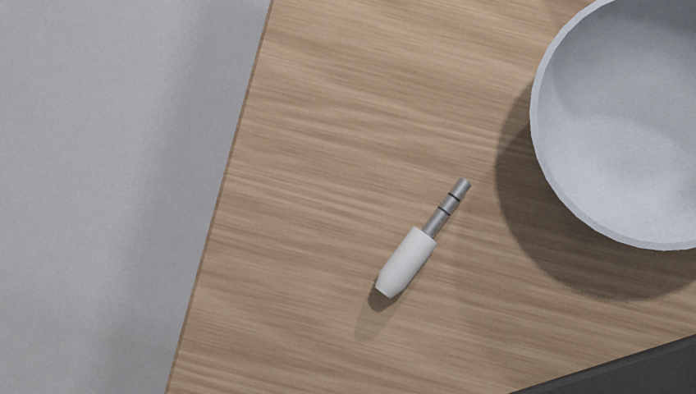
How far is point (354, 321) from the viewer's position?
0.35 metres

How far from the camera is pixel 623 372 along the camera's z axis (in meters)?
0.34

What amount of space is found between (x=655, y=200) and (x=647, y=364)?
0.07 m

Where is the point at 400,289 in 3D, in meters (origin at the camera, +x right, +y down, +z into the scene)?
(0.022, 0.040, 0.345)

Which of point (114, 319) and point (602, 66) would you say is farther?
point (114, 319)

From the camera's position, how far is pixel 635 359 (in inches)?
13.56

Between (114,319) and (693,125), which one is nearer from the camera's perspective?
(693,125)

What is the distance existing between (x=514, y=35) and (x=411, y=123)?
2.40 inches

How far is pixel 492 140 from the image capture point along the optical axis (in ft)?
1.18

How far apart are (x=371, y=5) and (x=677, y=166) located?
15.3 centimetres

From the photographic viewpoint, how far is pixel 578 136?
0.35 metres

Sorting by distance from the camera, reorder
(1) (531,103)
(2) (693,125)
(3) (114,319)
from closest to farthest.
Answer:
1. (1) (531,103)
2. (2) (693,125)
3. (3) (114,319)

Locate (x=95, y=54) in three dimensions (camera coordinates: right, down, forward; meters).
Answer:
(-0.363, -0.205, 1.159)

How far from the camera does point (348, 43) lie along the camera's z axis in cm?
36.2

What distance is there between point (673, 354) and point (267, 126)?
20.1 cm

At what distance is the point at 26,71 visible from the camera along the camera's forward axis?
3.799 feet

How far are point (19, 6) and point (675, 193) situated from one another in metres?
1.06

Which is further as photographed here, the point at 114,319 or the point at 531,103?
the point at 114,319

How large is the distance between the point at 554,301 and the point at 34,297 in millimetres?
953

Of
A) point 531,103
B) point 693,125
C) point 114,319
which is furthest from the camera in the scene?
point 114,319

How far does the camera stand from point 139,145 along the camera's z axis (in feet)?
3.78

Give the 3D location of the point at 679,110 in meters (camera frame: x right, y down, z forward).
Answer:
(0.146, -0.038, 0.356)

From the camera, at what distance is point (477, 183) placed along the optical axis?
35.8cm
